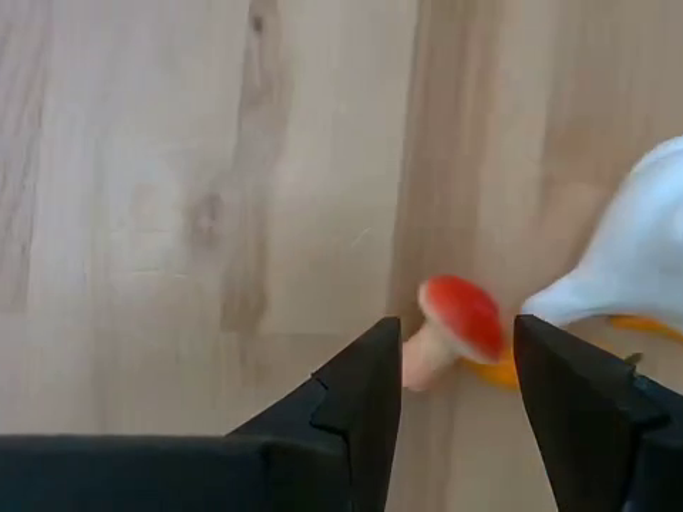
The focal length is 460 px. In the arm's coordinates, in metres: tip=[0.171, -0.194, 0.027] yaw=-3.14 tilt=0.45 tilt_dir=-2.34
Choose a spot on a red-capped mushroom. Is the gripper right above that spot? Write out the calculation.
Red-capped mushroom: at (454, 324)
Going straight down, the gripper lands at: (433, 330)
Offset right in the picture: about 0.005 m
Offset up in the picture: about 0.001 m
Picture right, in the arm's axes = (cos(yaw), sin(yaw)) = (cos(-3.14), sin(-3.14)) = (-1.000, -0.002)
Picture up, in the arm's axes = (-sin(yaw), cos(yaw)) = (0.002, -1.000)
Move = offset right * picture right + offset up * picture up = 0.005 * (-1.000, -0.002) + 0.001 * (0.002, -1.000) = (-0.005, -0.001) m
New position = tip + move = (0.171, -0.194) + (-0.005, -0.001) = (0.166, -0.195) m
Length of the move = sqrt((-0.005)^2 + (-0.001)^2) = 0.005 m
Lined up (within 0.02 m)? 0.005 < 0.02, so yes
